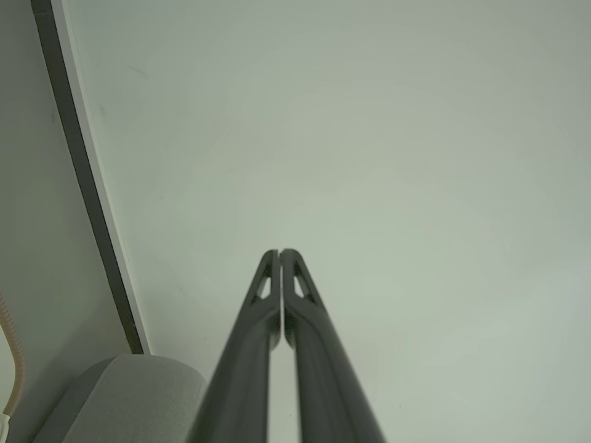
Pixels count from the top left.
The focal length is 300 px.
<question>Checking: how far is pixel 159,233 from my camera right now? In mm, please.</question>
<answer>Approx. 773mm</answer>
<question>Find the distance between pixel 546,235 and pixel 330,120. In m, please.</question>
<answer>Approx. 0.642m</answer>
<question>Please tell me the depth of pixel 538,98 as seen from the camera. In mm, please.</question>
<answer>Approx. 658mm</answer>
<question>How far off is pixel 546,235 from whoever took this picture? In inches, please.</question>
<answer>Approx. 31.5in</answer>
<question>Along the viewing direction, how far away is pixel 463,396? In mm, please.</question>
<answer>Approx. 1081mm</answer>
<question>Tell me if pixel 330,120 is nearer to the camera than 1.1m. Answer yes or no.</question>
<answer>Yes</answer>
